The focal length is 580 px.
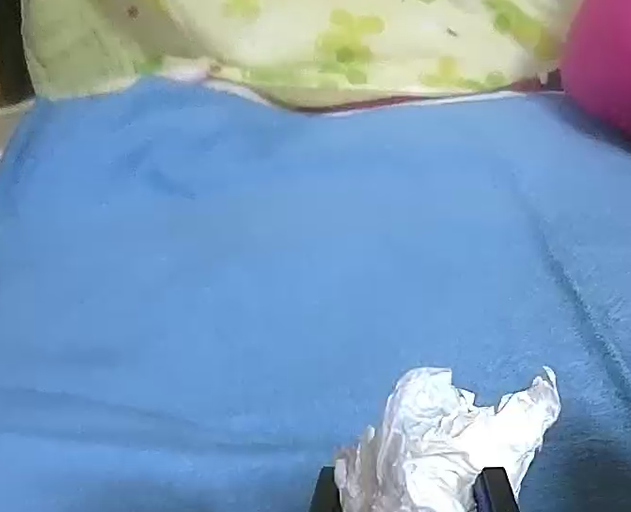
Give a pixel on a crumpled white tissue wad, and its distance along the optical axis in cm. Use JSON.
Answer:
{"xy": [440, 509], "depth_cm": 9.4}

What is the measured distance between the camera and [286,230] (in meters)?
0.447

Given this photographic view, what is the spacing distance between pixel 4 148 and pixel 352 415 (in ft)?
1.758

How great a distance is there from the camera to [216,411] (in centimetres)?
29.8

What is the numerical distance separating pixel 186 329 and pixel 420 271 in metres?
0.154

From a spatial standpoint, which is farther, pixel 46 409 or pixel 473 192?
pixel 473 192

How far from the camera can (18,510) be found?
252 millimetres

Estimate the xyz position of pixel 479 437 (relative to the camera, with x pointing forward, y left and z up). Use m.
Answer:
(0.118, -0.035, -0.039)

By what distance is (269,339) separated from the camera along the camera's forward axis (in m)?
0.339

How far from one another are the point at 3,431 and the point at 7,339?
0.335 ft

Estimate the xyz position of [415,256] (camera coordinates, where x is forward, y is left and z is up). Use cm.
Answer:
(38.2, -6.6, 0.0)

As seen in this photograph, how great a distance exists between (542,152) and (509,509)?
18.79 inches

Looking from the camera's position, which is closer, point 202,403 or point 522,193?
point 202,403

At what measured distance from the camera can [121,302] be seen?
0.400 metres

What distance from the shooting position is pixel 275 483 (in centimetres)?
25.3

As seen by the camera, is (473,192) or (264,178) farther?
(264,178)

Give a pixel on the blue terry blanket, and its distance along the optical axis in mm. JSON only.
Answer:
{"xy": [239, 275], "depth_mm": 402}

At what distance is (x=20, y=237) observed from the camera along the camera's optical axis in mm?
516

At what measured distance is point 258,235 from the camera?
17.60 inches
